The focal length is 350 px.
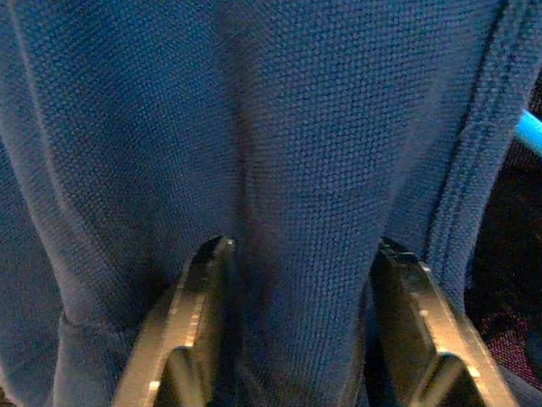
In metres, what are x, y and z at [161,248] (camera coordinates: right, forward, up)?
(-0.031, 0.095, -0.013)

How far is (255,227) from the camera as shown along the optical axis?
3.73 inches

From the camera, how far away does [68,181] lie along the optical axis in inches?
3.15

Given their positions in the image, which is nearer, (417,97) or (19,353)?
(417,97)

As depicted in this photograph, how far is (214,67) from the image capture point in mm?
83

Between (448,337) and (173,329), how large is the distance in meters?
0.05

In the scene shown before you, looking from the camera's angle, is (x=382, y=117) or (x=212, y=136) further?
(x=212, y=136)

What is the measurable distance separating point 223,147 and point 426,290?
6.3 cm

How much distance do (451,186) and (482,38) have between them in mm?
32

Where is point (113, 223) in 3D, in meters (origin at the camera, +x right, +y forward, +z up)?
(-0.039, 0.084, -0.005)

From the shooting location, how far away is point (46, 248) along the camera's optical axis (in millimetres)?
81

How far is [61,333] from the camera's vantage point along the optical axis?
97 millimetres

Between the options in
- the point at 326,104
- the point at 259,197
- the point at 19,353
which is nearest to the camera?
the point at 326,104

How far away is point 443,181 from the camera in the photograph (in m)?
0.08

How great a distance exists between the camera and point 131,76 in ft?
0.27

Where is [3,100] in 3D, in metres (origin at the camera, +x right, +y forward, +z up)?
(-0.059, 0.075, 0.022)

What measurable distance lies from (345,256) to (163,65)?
0.204ft

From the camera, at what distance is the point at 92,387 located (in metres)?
0.10

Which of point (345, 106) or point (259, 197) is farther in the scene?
point (259, 197)

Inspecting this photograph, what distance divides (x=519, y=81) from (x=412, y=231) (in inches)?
1.62

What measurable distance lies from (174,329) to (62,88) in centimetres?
5.4

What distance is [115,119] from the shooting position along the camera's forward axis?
0.262 feet

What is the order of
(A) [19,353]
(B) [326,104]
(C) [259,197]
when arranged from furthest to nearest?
(A) [19,353] > (C) [259,197] > (B) [326,104]
